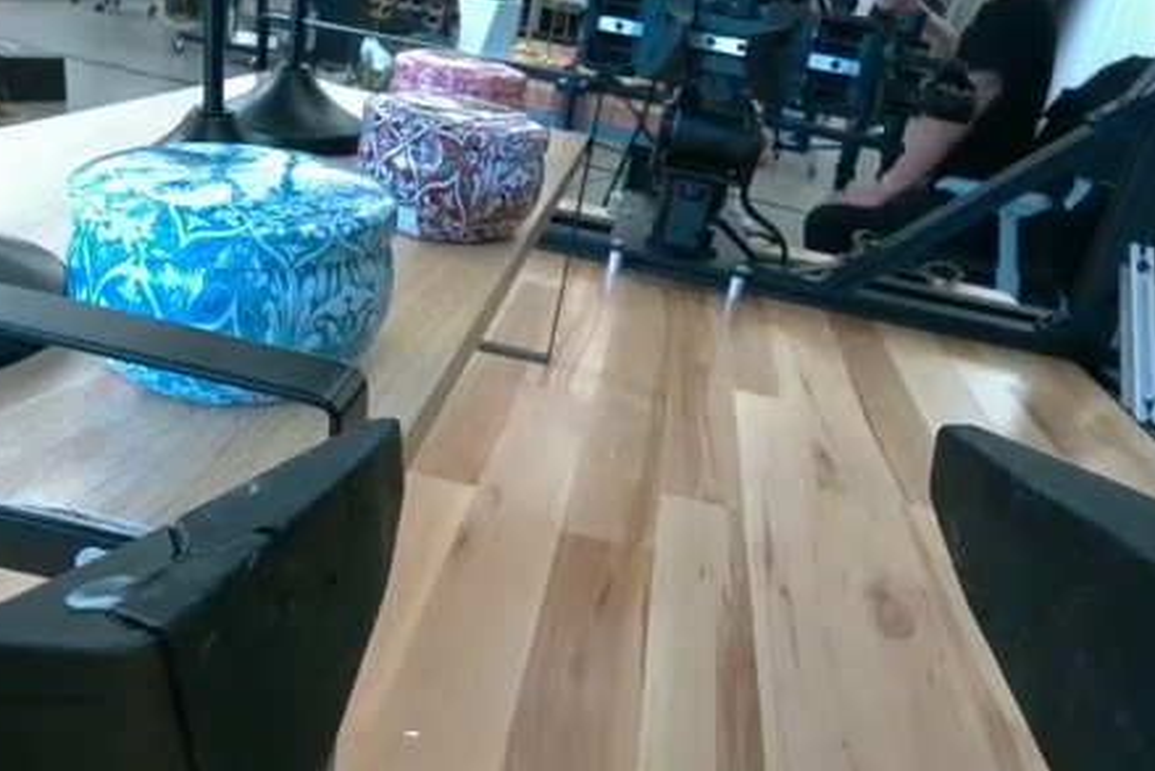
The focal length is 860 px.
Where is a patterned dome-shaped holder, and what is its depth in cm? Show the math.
Pixel: (451, 148)
Edges: (358, 154), (540, 184)
Size in pixels = √((540 − 358)² + (184 − 154)²) = 184 px
True size ≈ 6.0 cm
Depth = focal length × true size / size in pixels = 860 × 6.0 / 184 = 28.0 cm
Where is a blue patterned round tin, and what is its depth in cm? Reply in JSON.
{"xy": [230, 243], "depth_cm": 16.2}
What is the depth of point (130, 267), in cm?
16.4
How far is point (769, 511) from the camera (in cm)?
44.9
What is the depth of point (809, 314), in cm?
74.6
